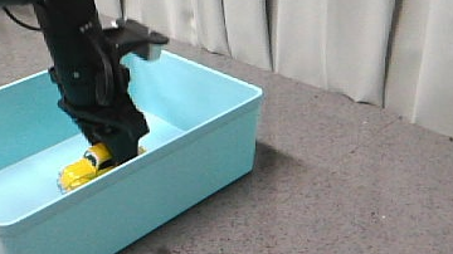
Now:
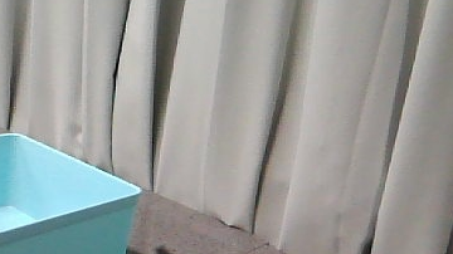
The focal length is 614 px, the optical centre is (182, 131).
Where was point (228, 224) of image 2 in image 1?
[356, 100]
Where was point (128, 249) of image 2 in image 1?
[257, 142]
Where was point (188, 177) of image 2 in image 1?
[308, 56]
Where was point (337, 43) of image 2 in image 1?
out of view
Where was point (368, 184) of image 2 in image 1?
out of view
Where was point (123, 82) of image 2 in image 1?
out of view
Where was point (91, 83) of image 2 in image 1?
out of view
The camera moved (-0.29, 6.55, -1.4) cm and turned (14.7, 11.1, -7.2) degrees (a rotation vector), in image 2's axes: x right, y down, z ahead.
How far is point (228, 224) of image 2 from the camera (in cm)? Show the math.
Same point in image 1: (356, 100)
Lens distortion: small
Without the rotation = (356, 100) rotated by (-14.7, -11.1, 7.2) degrees = (228, 272)
Disparity in y = 272 − 224 = 48 px
Pixels from centre = 272 − 131 = 141 px
Depth = (focal length × move down − pixels from centre × move ahead) / disparity = (614 × 6.55 − 141 × (-1.4)) / 48 = (4021.7 − (-197.4)) / 48 = 4219.1 / 48 = 87.9 cm
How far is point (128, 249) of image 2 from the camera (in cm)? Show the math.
Same point in image 1: (257, 142)
Lens distortion: small
Without the rotation = (257, 142) rotated by (-14.7, -11.1, 7.2) degrees = (126, 306)
Disparity in y = 306 − 249 = 57 px
Pixels from centre = 306 − 131 = 175 px
Depth = (focal length × move down − pixels from centre × move ahead) / disparity = (614 × 6.55 − 175 × (-1.4)) / 57 = (4021.7 − (-245)) / 57 = 4266.7 / 57 = 74.9 cm
